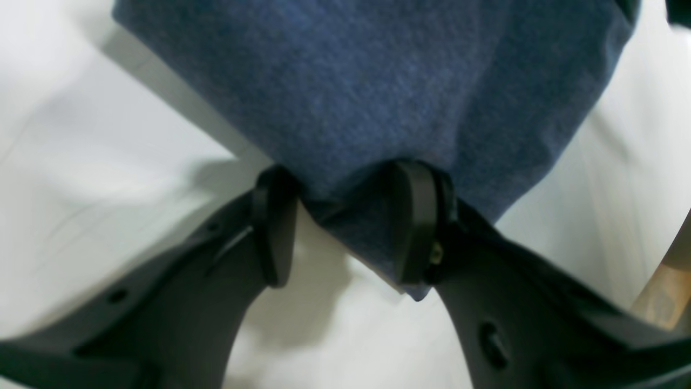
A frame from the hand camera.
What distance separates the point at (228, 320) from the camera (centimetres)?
8.1 centimetres, roughly.
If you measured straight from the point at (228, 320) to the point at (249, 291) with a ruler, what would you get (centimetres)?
The distance is about 1.0 centimetres.
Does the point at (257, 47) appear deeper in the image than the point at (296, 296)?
No
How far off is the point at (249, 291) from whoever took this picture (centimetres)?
Depth: 8.9 centimetres.
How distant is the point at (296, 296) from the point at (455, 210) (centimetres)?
I get 7.7 centimetres.
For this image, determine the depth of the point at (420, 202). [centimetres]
8.1 centimetres from the camera.
